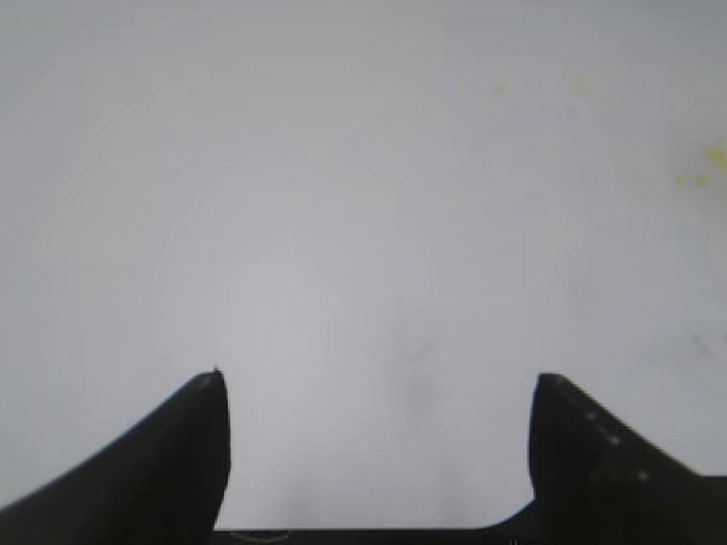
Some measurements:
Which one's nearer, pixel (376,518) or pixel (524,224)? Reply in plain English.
Comparing how far pixel (376,518) and pixel (524,224) are from the camera, the nearer is pixel (376,518).

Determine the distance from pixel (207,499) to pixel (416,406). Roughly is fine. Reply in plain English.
Pixel (207,499) and pixel (416,406) sit about 22 centimeters from each other.

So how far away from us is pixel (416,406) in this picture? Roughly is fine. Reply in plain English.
The estimated depth of pixel (416,406) from the camera is 32 centimeters.

